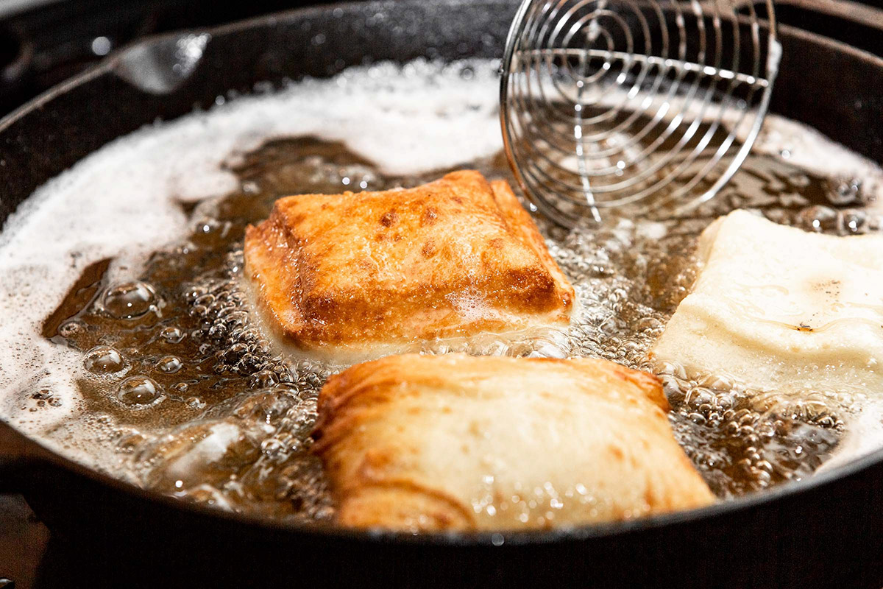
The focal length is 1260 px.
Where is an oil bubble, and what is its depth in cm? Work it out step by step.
Position in the image: (129, 300)
Edge pixels: (103, 305), (155, 295)
Size in pixels = √((155 − 103)² + (305 − 295)²) = 53 px
True size ≈ 1.6 cm
Distance from the camera = focal length × true size / size in pixels = 1260 × 1.6 / 53 = 38.0 cm
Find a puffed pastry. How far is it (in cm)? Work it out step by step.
Position in the image: (499, 442)
Edge pixels: (315, 435), (686, 456)
Size in pixels = √((686 − 315)² + (456 − 435)²) = 372 px
True size ≈ 8.3 cm
Distance from the camera = focal length × true size / size in pixels = 1260 × 8.3 / 372 = 28.1 cm
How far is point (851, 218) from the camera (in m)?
0.413
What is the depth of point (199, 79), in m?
0.487
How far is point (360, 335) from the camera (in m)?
0.333
